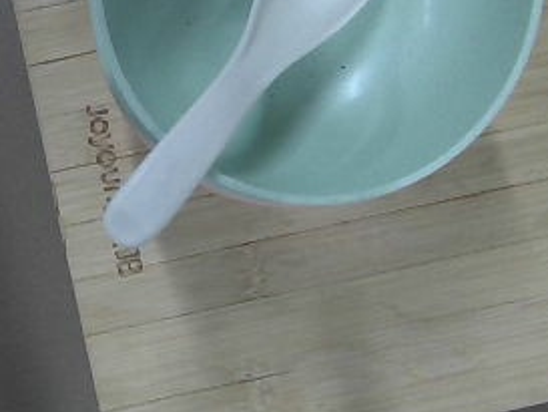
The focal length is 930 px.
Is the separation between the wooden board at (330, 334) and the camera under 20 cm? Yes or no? no
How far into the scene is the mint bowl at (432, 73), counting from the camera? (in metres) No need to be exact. approx. 0.32 m
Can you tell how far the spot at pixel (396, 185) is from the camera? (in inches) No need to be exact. approx. 11 in
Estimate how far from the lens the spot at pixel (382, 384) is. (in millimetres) approx. 382 mm
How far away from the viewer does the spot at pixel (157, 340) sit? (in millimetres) approx. 372 mm
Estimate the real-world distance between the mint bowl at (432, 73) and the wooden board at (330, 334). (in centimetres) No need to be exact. approx. 12 cm
